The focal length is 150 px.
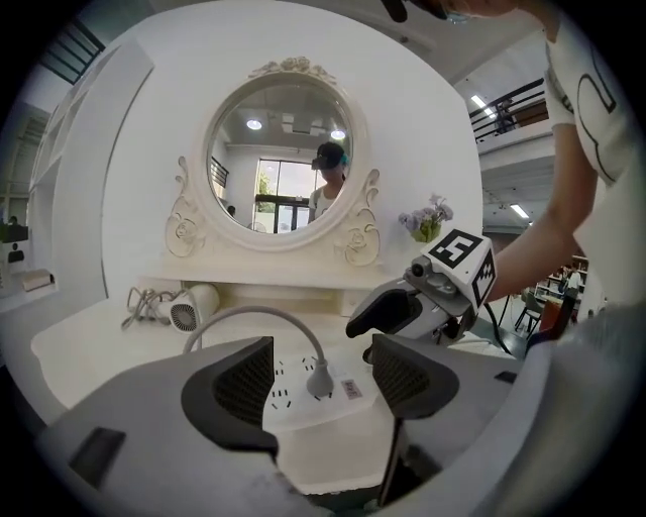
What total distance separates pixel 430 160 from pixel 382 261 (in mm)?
472

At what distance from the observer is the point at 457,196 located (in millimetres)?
527

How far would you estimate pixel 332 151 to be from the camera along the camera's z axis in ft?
1.451

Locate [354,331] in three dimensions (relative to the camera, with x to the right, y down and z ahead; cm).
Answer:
(4.1, 9.6, 18.4)

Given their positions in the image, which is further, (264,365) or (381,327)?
(381,327)

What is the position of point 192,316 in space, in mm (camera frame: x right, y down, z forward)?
(-227, 101, 206)

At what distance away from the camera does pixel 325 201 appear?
450 mm

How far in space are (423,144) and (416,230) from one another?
0.405 m

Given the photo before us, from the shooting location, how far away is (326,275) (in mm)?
443

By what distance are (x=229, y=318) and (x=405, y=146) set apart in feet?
2.483

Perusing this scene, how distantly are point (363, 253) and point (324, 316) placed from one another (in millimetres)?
218

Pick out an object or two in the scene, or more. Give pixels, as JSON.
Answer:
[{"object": "grey plug", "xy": [320, 381]}]

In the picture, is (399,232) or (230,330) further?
(399,232)

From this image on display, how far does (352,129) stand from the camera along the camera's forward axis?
0.409 metres

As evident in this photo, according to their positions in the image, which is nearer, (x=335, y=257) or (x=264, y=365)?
(x=264, y=365)

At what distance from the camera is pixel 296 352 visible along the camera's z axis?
0.708 ft

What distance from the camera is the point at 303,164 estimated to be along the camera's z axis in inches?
17.81

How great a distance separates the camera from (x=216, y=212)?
365 millimetres
